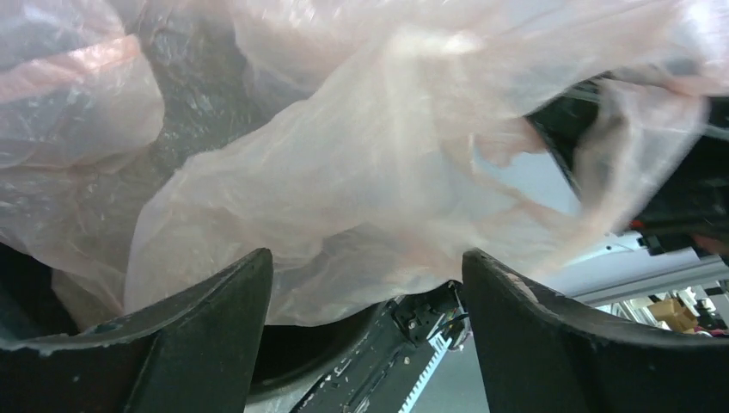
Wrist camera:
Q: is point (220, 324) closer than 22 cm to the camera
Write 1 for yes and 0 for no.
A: 1
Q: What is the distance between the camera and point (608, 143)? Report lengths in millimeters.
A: About 149 mm.
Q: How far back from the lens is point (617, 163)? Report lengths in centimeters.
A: About 15.1 cm.
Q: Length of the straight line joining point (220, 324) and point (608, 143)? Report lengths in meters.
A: About 0.156 m.
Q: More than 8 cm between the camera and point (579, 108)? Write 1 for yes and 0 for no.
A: 1
